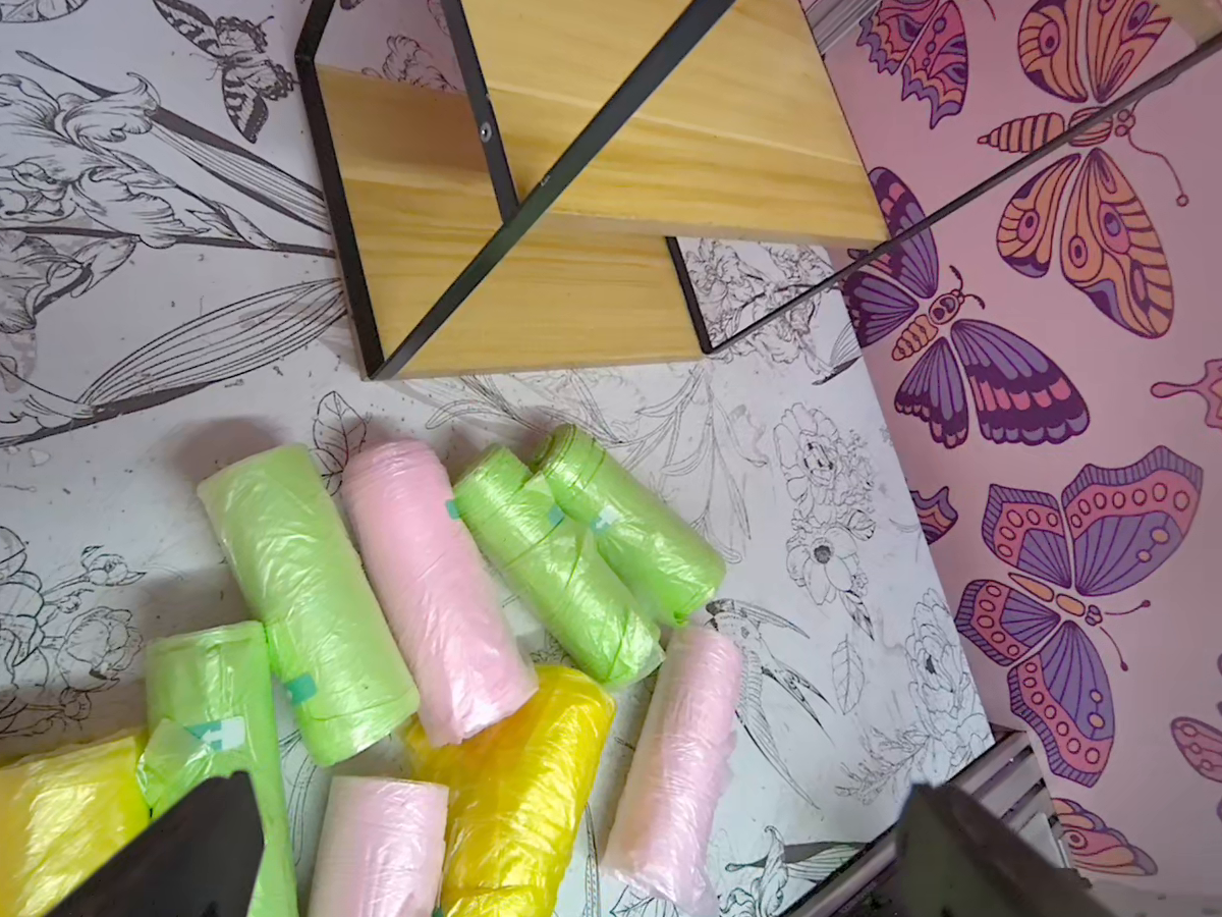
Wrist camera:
(1) Before I do anything, I need to know how wide the pink roll @ <415, 543> is.
Solution: 5.2 cm
(2) What's the camera depth reading for the lime green roll @ <653, 548>?
Solution: 42.2 cm
(3) distance from camera to the pink roll @ <415, 543>?
Solution: 33.9 cm
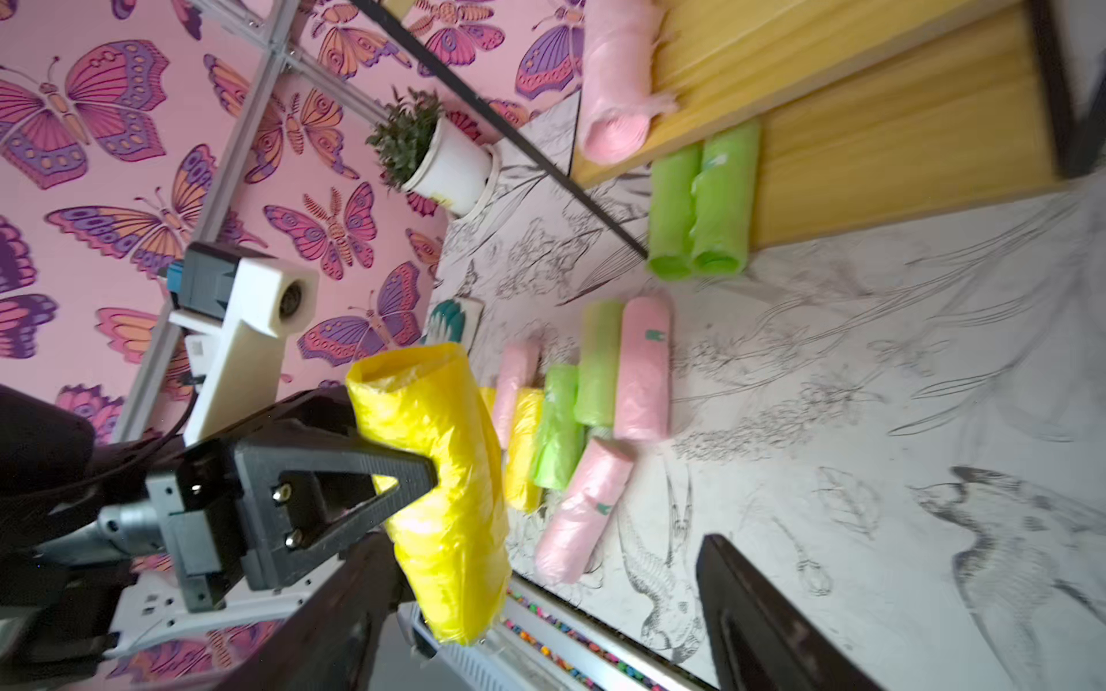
(4) Before I do anything, I need to know how wide the lime green roll @ <559, 433> is.
Solution: 5.1 cm
(5) What's the camera depth reading for the pink roll @ <574, 531>?
Solution: 39.0 cm
(6) distance from camera to the lime green roll @ <559, 433>?
Solution: 44.2 cm
